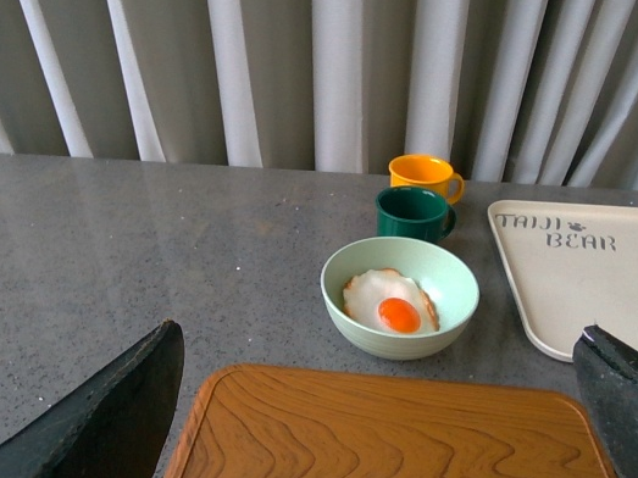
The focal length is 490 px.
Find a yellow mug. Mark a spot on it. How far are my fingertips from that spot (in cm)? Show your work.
Where the fingertips would meet: at (373, 339), depth ≈ 10.2 cm
Yellow mug: at (425, 171), depth ≈ 61.3 cm
Ahead = object depth - fingertip depth = 61.3 - 10.2 = 51.1 cm
Right of the fingertips ≈ 11.0 cm
Down from the fingertips ≈ -10.3 cm
Distance = √(ahead² + right² + down²) = √(51.1² + 11.0² + (-10.3)²) = 53.3 cm
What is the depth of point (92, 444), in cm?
6.8
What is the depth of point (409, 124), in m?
0.68
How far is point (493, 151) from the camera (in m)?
0.68
